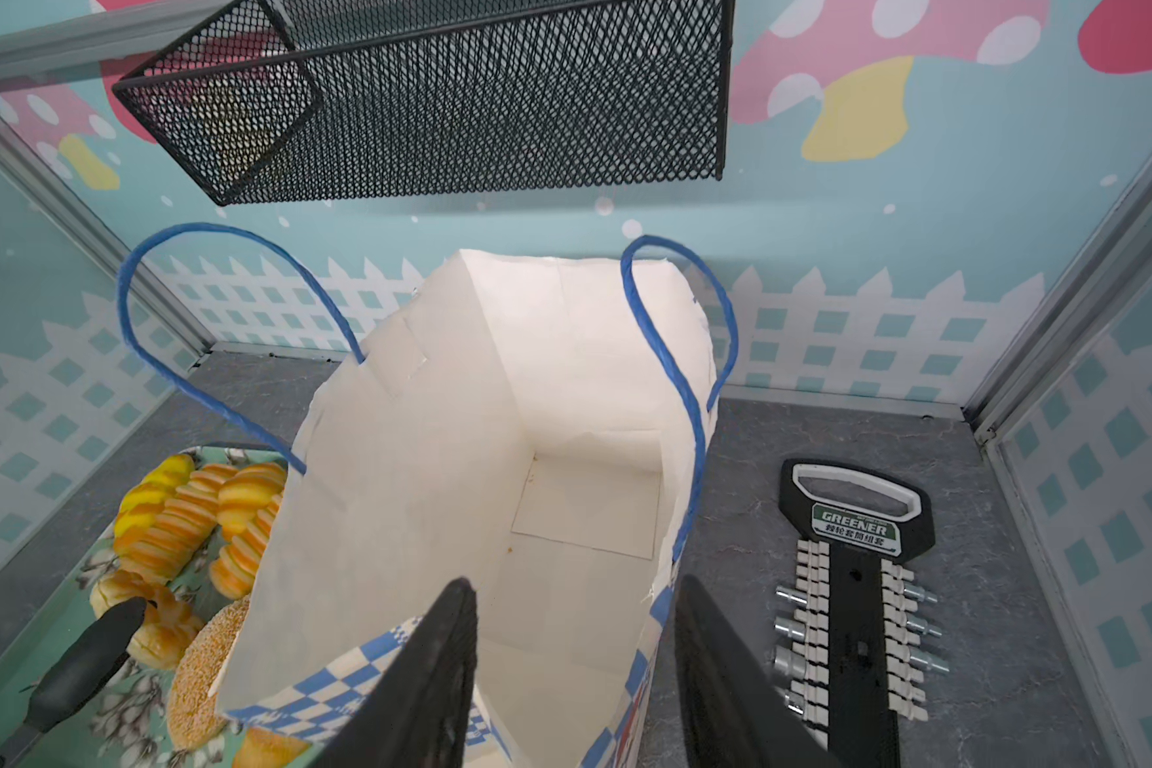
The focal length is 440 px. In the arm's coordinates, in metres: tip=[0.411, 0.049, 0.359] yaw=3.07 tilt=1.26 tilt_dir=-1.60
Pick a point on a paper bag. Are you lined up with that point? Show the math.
Paper bag: pixel (434, 459)
Going straight down, the gripper lands at: (606, 701)
Gap right in the image ≈ -0.132 m
Gap up in the image ≈ 0.162 m
Image right, in the arm's axes = (cos(yaw), sin(yaw)) = (cos(3.07), sin(3.07)) = (-0.997, 0.072)
Image up, in the arm's axes = (-sin(yaw), cos(yaw)) = (-0.072, -0.997)
Move = gap right · image right + gap up · image up = -0.132 · (-0.997, 0.072) + 0.162 · (-0.072, -0.997) = (0.120, -0.171) m
New position = tip + move = (0.411, 0.049) + (0.120, -0.171) = (0.531, -0.122) m
Distance to move = √(0.120² + (-0.171)²) = 0.209 m
Lined up (within 0.02 m)? 0.209 ≥ 0.02, so no
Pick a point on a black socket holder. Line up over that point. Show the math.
Black socket holder: pixel (856, 595)
Going straight down, the gripper lands at: (606, 701)
Gap right in the image ≈ 0.200 m
Gap up in the image ≈ 0.101 m
Image right, in the arm's axes = (cos(yaw), sin(yaw)) = (cos(3.07), sin(3.07)) = (-0.997, 0.072)
Image up, in the arm's axes = (-sin(yaw), cos(yaw)) = (-0.072, -0.997)
Move = gap right · image right + gap up · image up = 0.200 · (-0.997, 0.072) + 0.101 · (-0.072, -0.997) = (-0.207, -0.086) m
New position = tip + move = (0.411, 0.049) + (-0.207, -0.086) = (0.204, -0.037) m
Distance to move = √((-0.207)² + (-0.086)²) = 0.224 m
Lined up already (within 0.02 m)? 0.224 ≥ 0.02, so no
